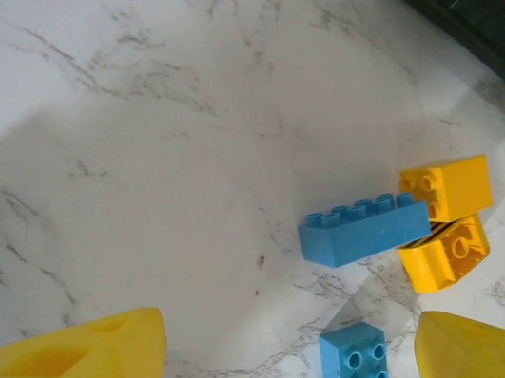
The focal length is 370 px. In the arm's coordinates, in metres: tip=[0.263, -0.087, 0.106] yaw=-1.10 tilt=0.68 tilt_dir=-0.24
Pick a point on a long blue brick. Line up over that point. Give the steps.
Long blue brick: at (361, 233)
Going straight down, the gripper lands at: (200, 270)
Offset right in the image ~ 0.071 m
Offset up in the image ~ 0.019 m
Image right, in the arm's axes = (cos(yaw), sin(yaw)) = (cos(-1.10), sin(-1.10)) = (0.454, -0.891)
Image up, in the arm's axes = (-sin(yaw), cos(yaw)) = (0.891, 0.454)
Move = offset right * image right + offset up * image up = 0.071 * (0.454, -0.891) + 0.019 * (0.891, 0.454) = (0.049, -0.055) m
New position = tip + move = (0.263, -0.087) + (0.049, -0.055) = (0.312, -0.142) m
Distance to move = sqrt(0.049**2 + (-0.055)**2) = 0.074 m
Lined up already (within 0.02 m)? 0.074 >= 0.02, so no
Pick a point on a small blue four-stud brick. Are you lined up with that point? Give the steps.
Small blue four-stud brick: at (355, 362)
Going straight down, the gripper lands at: (200, 270)
Offset right in the image ~ 0.077 m
Offset up in the image ~ -0.050 m
Image right, in the arm's axes = (cos(yaw), sin(yaw)) = (cos(-1.10), sin(-1.10)) = (0.454, -0.891)
Image up, in the arm's axes = (-sin(yaw), cos(yaw)) = (0.891, 0.454)
Move = offset right * image right + offset up * image up = 0.077 * (0.454, -0.891) + (-0.050) * (0.891, 0.454) = (-0.010, -0.091) m
New position = tip + move = (0.263, -0.087) + (-0.010, -0.091) = (0.253, -0.178) m
Distance to move = sqrt((-0.010)**2 + (-0.091)**2) = 0.092 m
Lined up (within 0.02 m)? 0.092 >= 0.02, so no
